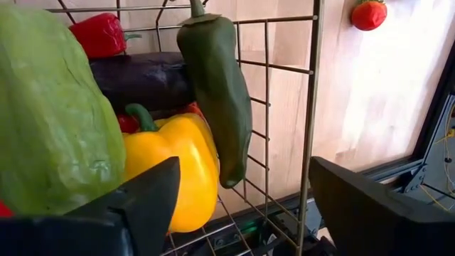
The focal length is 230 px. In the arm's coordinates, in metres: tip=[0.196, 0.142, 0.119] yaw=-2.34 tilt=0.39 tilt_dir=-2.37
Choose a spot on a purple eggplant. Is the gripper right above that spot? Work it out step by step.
Purple eggplant: pixel (142, 78)
Going straight down, the gripper lands at: (209, 124)
Error right in the image ≈ -0.038 m
Error up in the image ≈ 0.030 m
Image right, in the arm's axes = (cos(yaw), sin(yaw)) = (cos(-2.34), sin(-2.34)) = (-0.696, -0.718)
Image up, in the arm's axes = (-sin(yaw), cos(yaw)) = (0.718, -0.696)
Move = error right × image right + error up × image up = -0.038 × (-0.696, -0.718) + 0.030 × (0.718, -0.696) = (0.048, 0.006) m
Target = tip + move = (0.196, 0.142) + (0.048, 0.006) = (0.244, 0.148) m
Distance to move = √(0.048² + 0.006²) = 0.048 m
Lined up (within 0.02 m)? 0.048 ≥ 0.02, so no
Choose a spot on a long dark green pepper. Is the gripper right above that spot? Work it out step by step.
Long dark green pepper: pixel (216, 89)
Going straight down, the gripper lands at: (209, 124)
Error right in the image ≈ 0.003 m
Error up in the image ≈ 0.026 m
Image right, in the arm's axes = (cos(yaw), sin(yaw)) = (cos(-2.34), sin(-2.34)) = (-0.696, -0.718)
Image up, in the arm's axes = (-sin(yaw), cos(yaw)) = (0.718, -0.696)
Move = error right × image right + error up × image up = 0.003 × (-0.696, -0.718) + 0.026 × (0.718, -0.696) = (0.017, -0.020) m
Target = tip + move = (0.196, 0.142) + (0.017, -0.020) = (0.213, 0.122) m
Distance to move = √(0.017² + (-0.020)²) = 0.026 m
Lined up (within 0.02 m)? 0.026 ≥ 0.02, so no
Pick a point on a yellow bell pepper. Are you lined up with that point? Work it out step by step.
Yellow bell pepper: pixel (196, 171)
Going straight down, the gripper lands at: (209, 124)
Error right in the image ≈ -0.016 m
Error up in the image ≈ -0.020 m
Image right, in the arm's axes = (cos(yaw), sin(yaw)) = (cos(-2.34), sin(-2.34)) = (-0.696, -0.718)
Image up, in the arm's axes = (-sin(yaw), cos(yaw)) = (0.718, -0.696)
Move = error right × image right + error up × image up = -0.016 × (-0.696, -0.718) + (-0.020) × (0.718, -0.696) = (-0.003, 0.025) m
Target = tip + move = (0.196, 0.142) + (-0.003, 0.025) = (0.193, 0.167) m
Distance to move = √((-0.003)² + 0.025²) = 0.025 m
Lined up (within 0.02 m)? 0.025 ≥ 0.02, so no
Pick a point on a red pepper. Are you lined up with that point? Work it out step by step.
Red pepper: pixel (99, 35)
Going straight down, the gripper lands at: (209, 124)
Error right in the image ≈ -0.062 m
Error up in the image ≈ 0.058 m
Image right, in the arm's axes = (cos(yaw), sin(yaw)) = (cos(-2.34), sin(-2.34)) = (-0.696, -0.718)
Image up, in the arm's axes = (-sin(yaw), cos(yaw)) = (0.718, -0.696)
Move = error right × image right + error up × image up = -0.062 × (-0.696, -0.718) + 0.058 × (0.718, -0.696) = (0.085, 0.004) m
Target = tip + move = (0.196, 0.142) + (0.085, 0.004) = (0.281, 0.146) m
Distance to move = √(0.085² + 0.004²) = 0.085 m
Lined up (within 0.02 m)? 0.085 ≥ 0.02, so no
